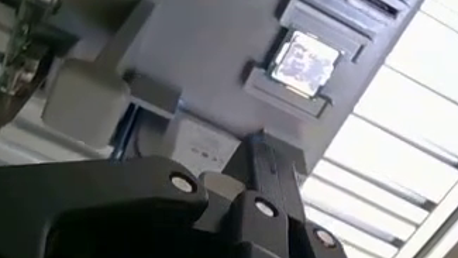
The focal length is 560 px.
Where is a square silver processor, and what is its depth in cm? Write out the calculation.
Pixel: (303, 65)
Edges: (291, 89), (317, 38)
Size in pixels = sqrt((317 - 291)^2 + (89 - 38)^2) = 57 px
True size: about 3.5 cm
Distance = focal length * true size / size in pixels = 560 * 3.5 / 57 = 34.4 cm
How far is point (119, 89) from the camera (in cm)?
22.4
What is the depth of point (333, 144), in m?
0.393
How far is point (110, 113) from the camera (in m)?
0.227
